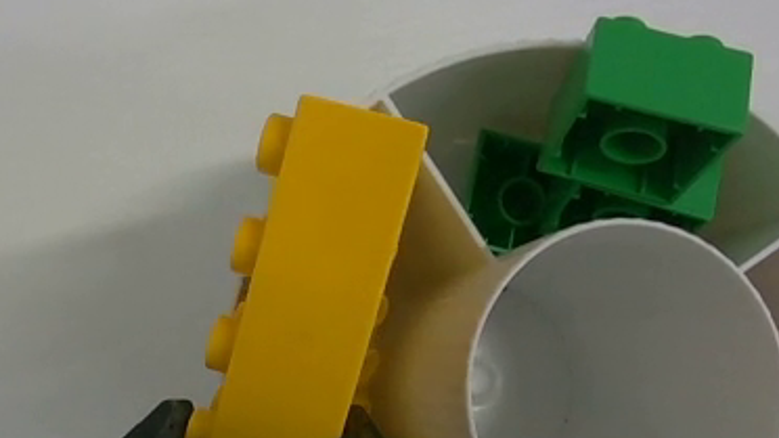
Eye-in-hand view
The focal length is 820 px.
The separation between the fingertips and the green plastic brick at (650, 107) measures 9 centimetres.
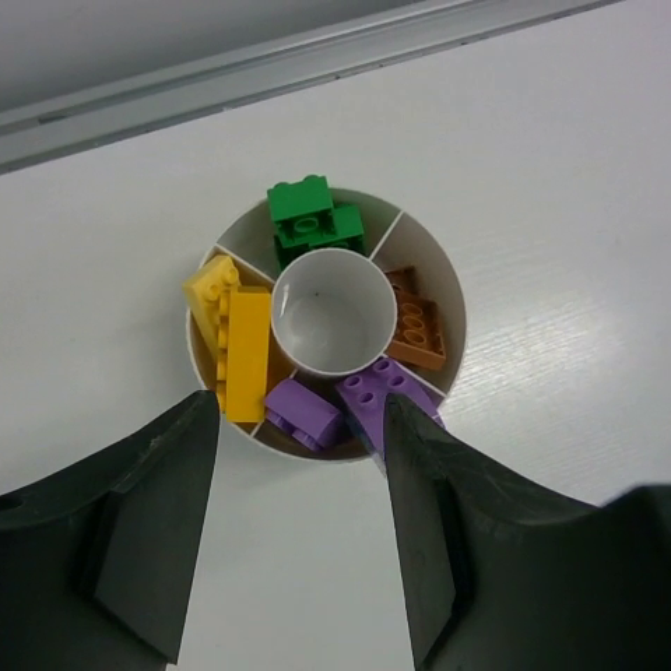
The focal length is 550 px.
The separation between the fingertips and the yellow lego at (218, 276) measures 15 centimetres.
